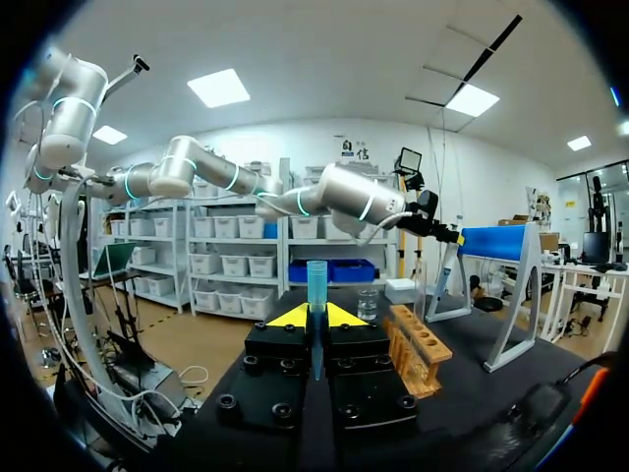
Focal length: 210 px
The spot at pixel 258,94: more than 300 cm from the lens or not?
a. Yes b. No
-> b. No
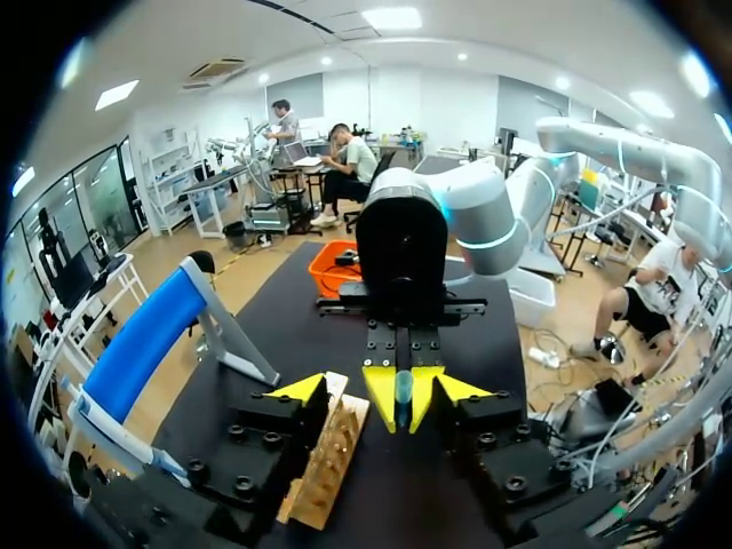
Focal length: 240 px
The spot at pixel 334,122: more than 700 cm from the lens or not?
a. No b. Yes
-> a. No
